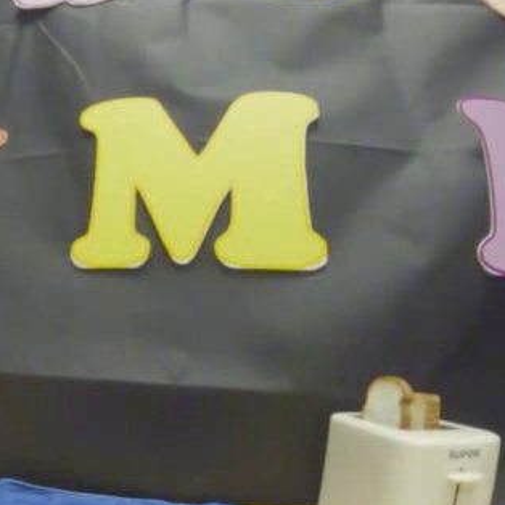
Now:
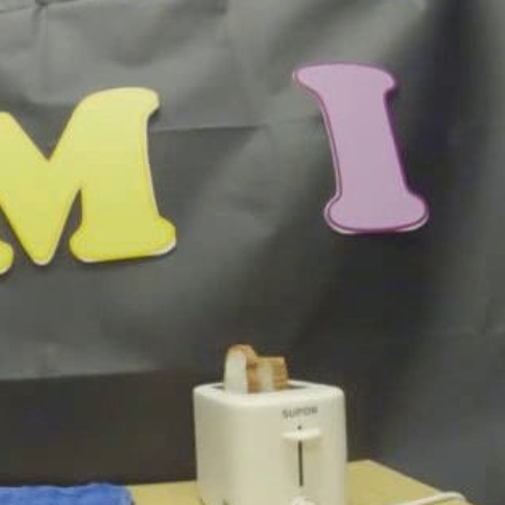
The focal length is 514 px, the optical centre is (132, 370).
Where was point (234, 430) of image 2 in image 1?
[395, 466]
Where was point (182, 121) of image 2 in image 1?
[339, 135]
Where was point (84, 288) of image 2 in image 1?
[224, 295]
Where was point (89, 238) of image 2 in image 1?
[235, 243]
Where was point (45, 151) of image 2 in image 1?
[195, 146]
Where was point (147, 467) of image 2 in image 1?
[264, 489]
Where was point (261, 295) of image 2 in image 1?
[406, 326]
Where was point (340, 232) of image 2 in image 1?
[489, 272]
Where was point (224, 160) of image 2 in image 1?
[380, 181]
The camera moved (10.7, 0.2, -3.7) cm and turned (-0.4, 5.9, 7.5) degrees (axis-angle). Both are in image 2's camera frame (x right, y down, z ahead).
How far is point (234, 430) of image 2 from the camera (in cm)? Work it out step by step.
Same point in image 1: (395, 466)
Lens distortion: too large to triangulate
Depth by eye ≈ 47.4 cm
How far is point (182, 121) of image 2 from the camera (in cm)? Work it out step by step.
Same point in image 1: (339, 135)
Lens distortion: too large to triangulate
Depth by eye ≈ 68.5 cm
